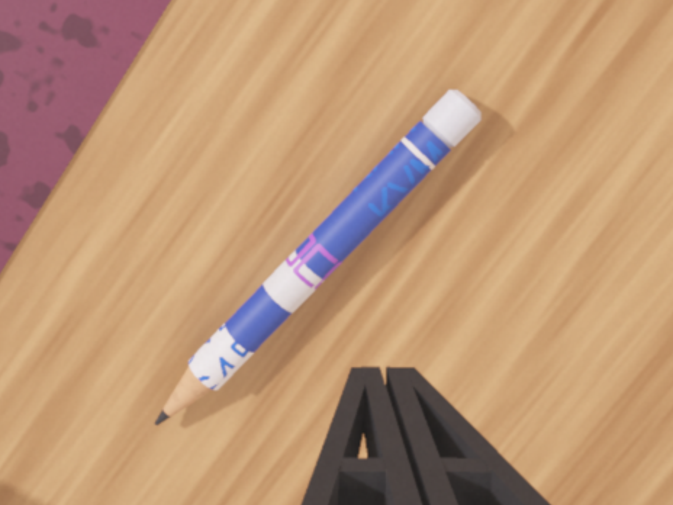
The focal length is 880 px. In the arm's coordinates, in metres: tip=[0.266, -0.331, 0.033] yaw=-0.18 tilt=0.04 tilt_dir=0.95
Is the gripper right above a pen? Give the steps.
Pen: at (325, 248)
Going straight down, the gripper lands at: (336, 234)
Gap right in the picture ≈ -0.002 m
Gap up in the picture ≈ -0.003 m
Picture right, in the arm's axes = (cos(yaw), sin(yaw)) = (cos(-0.18), sin(-0.18)) = (0.984, -0.179)
Picture up, in the arm's axes = (-sin(yaw), cos(yaw)) = (0.179, 0.984)
Move = gap right × picture right + gap up × picture up = -0.002 × (0.984, -0.179) + (-0.003) × (0.179, 0.984) = (-0.003, -0.003) m
Target = tip + move = (0.266, -0.331) + (-0.003, -0.003) = (0.263, -0.334) m
Length of the move = √((-0.003)² + (-0.003)²) = 0.004 m
Lined up (within 0.02 m)? 0.004 < 0.02, so yes
